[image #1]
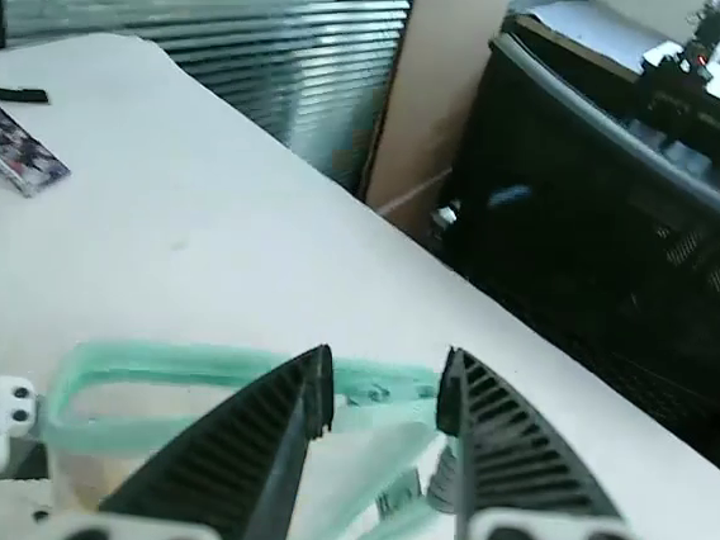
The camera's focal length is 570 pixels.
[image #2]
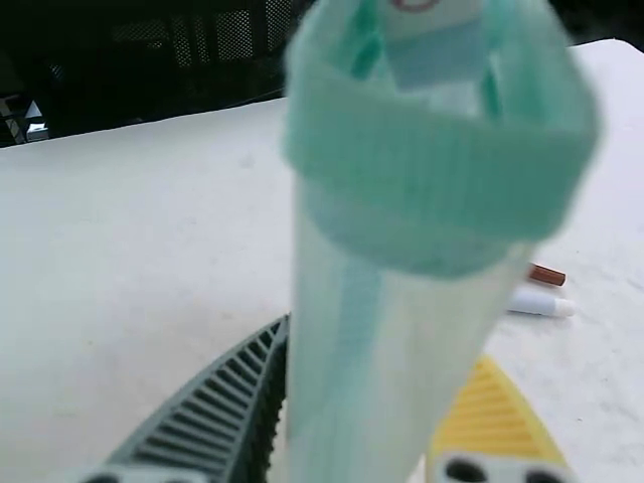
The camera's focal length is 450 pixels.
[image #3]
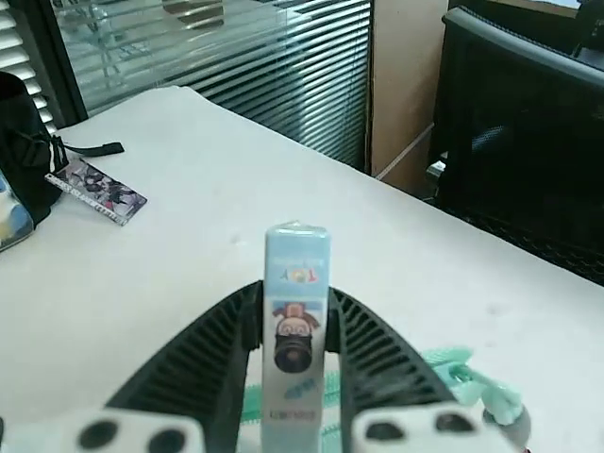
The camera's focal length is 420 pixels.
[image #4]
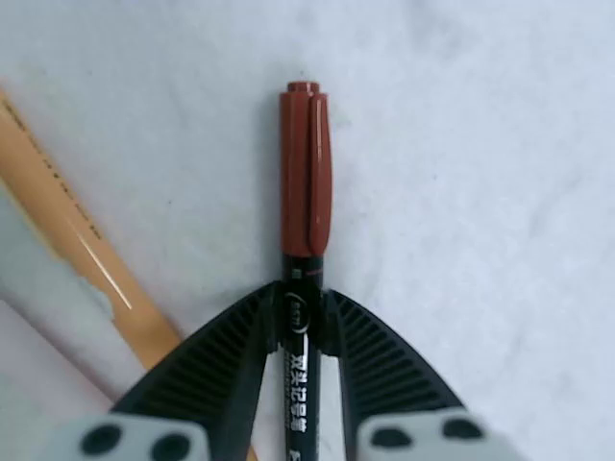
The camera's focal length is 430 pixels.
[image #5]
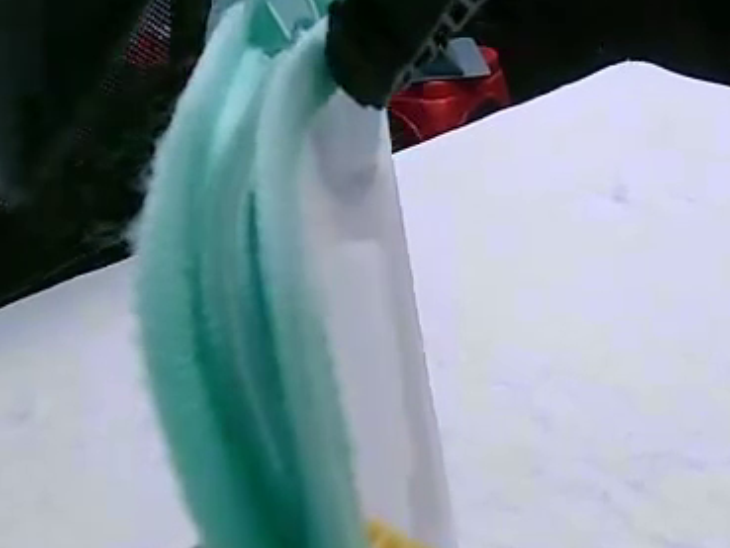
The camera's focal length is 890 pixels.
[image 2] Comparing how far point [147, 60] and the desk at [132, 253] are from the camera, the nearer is the desk at [132, 253].
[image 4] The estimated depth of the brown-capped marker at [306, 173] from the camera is 4.5 in.
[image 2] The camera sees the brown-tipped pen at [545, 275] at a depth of 11.8 in.
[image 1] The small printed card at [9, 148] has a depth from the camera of 19.3 in.
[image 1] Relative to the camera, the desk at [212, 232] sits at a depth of 20.5 in.
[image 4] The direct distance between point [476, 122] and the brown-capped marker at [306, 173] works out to 1.9 in.
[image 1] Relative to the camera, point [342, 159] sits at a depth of 53.1 in.
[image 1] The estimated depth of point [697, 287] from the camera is 21.3 in.
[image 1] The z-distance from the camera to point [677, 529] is 16.9 in.
